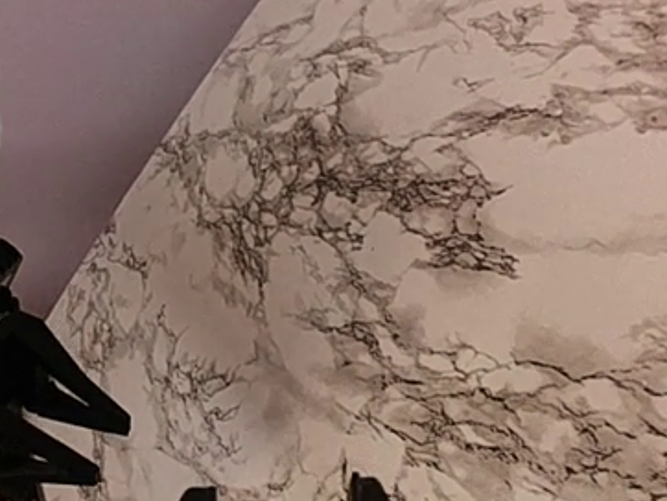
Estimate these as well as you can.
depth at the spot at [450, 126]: 41cm
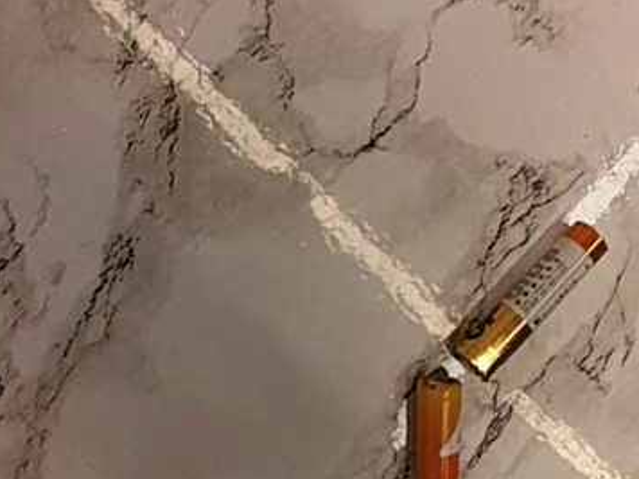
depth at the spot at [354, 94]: 13cm
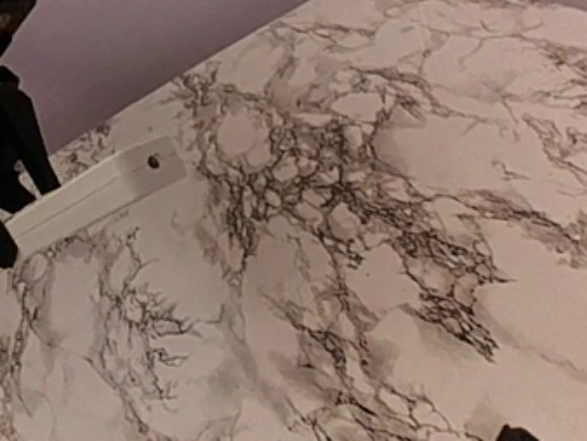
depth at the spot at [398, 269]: 40cm
